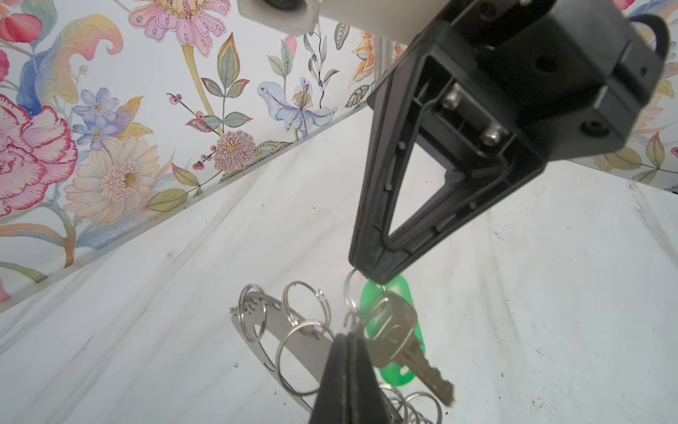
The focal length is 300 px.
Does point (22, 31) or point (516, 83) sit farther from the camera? point (22, 31)
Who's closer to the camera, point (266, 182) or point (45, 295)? point (45, 295)
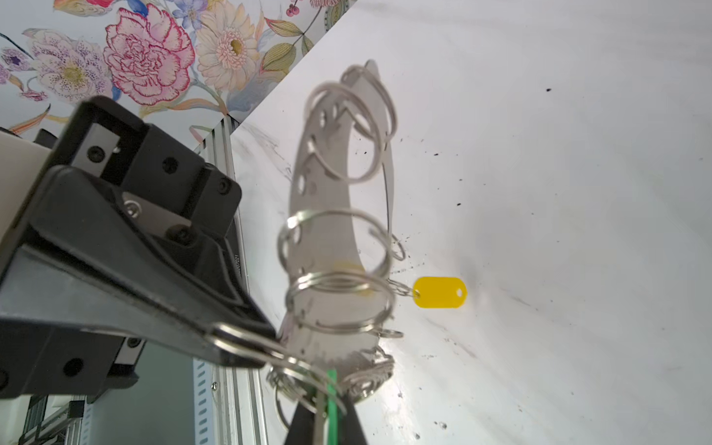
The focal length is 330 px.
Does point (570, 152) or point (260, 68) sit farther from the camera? point (260, 68)
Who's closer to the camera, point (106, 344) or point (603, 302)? point (106, 344)
